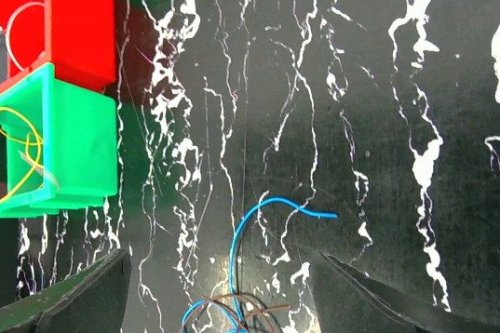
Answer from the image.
**Question:** Along the gripper's forward direction, how far do the fingertips have left to the red plastic bin at (63,26)?
**Answer:** 26.2 centimetres.

**Question:** gripper has to go left to reach the red plastic bin at (63,26)? Answer yes or no.
**Answer:** Yes.

